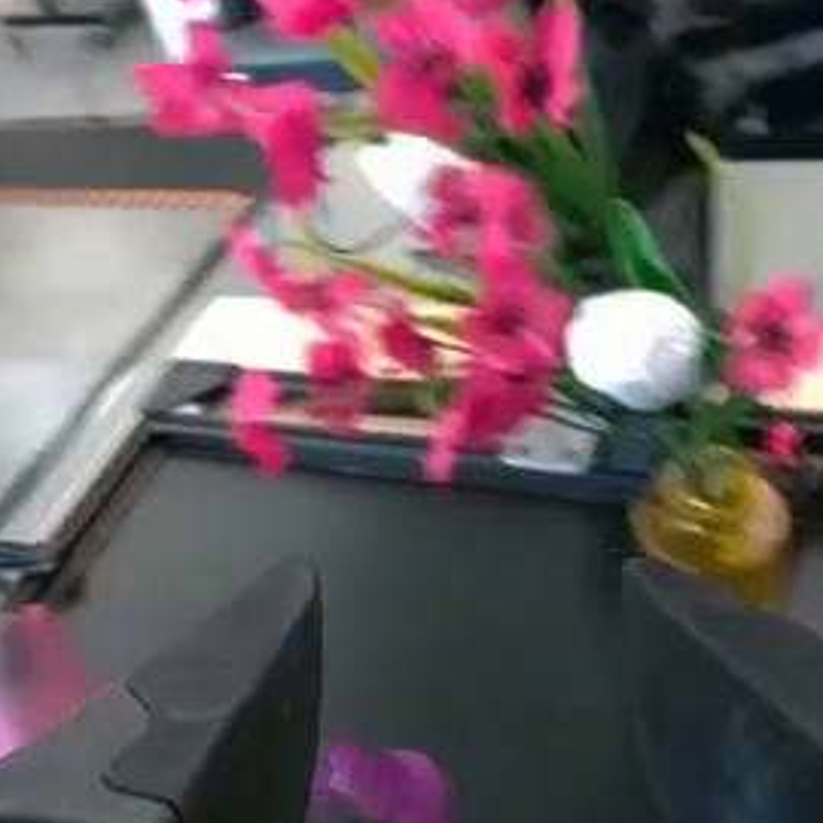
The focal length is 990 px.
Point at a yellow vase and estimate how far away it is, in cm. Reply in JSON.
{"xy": [714, 528], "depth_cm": 48.3}
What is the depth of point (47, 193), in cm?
343.9
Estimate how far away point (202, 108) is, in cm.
26.9
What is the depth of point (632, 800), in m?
0.474
